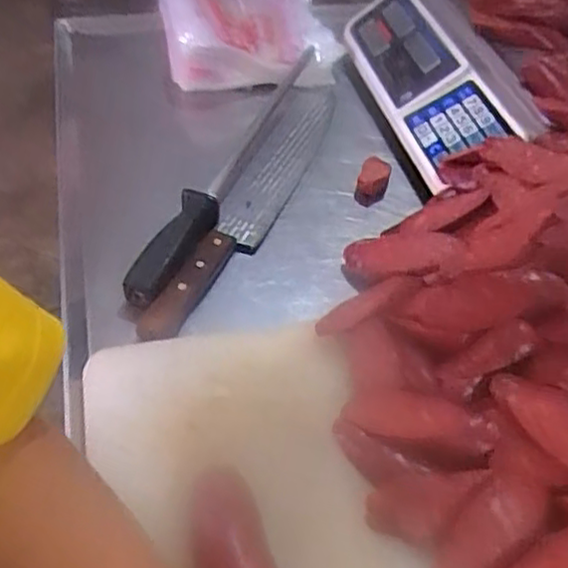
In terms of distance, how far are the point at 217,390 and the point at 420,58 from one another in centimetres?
45.2

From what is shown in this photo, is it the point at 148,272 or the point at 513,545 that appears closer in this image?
the point at 513,545

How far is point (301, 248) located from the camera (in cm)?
62.9

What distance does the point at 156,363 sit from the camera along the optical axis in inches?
20.14

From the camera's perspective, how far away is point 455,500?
412 mm

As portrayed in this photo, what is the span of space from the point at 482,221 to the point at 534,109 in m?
0.174

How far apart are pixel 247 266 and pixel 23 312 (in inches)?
11.93

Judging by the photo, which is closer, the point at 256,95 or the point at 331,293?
the point at 331,293

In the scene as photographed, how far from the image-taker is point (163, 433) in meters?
0.466

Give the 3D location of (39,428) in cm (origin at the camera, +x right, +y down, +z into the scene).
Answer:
(-12.3, 7.3, 35.7)

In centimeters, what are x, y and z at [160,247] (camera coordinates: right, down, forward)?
(-9.9, -3.0, 57.0)

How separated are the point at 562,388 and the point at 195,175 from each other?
429mm

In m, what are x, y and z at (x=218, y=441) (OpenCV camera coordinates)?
(-0.043, 0.103, 0.460)

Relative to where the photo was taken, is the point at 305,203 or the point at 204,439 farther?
the point at 305,203

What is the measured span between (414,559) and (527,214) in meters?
0.274

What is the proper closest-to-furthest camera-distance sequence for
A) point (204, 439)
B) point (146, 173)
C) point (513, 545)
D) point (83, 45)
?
point (513, 545) → point (204, 439) → point (146, 173) → point (83, 45)

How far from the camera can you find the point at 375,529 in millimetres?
417

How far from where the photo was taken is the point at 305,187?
2.265 ft

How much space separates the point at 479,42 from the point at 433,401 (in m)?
0.422

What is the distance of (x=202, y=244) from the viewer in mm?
602

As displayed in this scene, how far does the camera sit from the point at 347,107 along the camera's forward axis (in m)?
0.765

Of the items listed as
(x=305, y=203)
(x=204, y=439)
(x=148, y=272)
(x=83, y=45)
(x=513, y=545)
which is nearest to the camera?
(x=513, y=545)

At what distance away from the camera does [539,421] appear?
423 mm
